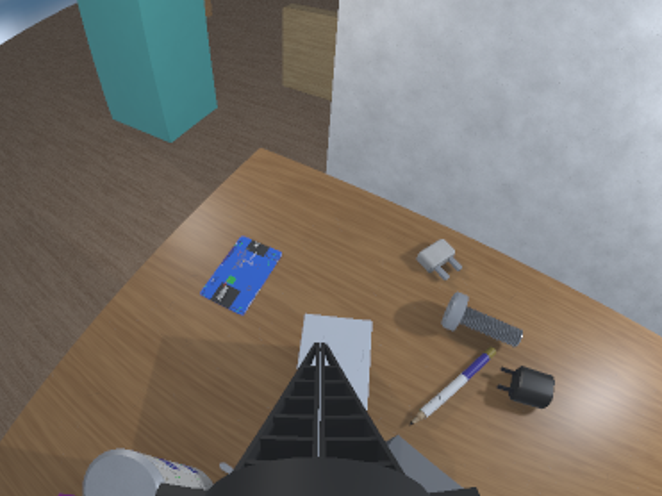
find the forward offset of the card from the fingertips along the gripper's axis
In centimetres, please. No need to be exact. Reply in plain English. -> Roughly 21 centimetres.
Work out how much the end effector should move sideways and vertically to point at the charger at (529,386). In centimetres, please. No need to be exact. Reply in plain English. -> Shift 20 centimetres right and 11 centimetres down.
Which way is the bolt from the fingertips, left or right, and how far? In centimetres, please. No need to be exact. Reply in plain English. -> From here, 15 centimetres right.
How far must the jaws travel forward to reach the level of the charger at (438,257)? In centimetres, please. No need to be exact. Reply in plain English. -> 22 centimetres along the approach axis.
How far would the fingers have to move in a straight line to touch the spot at (216,311)? In centimetres, please. No need to be exact. Reply in plain English. -> The fingertips are 21 centimetres from the spot at (216,311).
Lining up with the can — what's the left/right and up/down move for the gripper? In centimetres, please. No need to be exact. Reply in plain English. -> 10 centimetres left and 7 centimetres down should do it.
how far ahead along the gripper direction is the charger at (529,386)
In centimetres, please. No need to be exact. Reply in plain English. -> Still 10 centimetres.
Say whether the pen is less than 28 centimetres from the pincer tips. Reply YES or NO. -> YES.
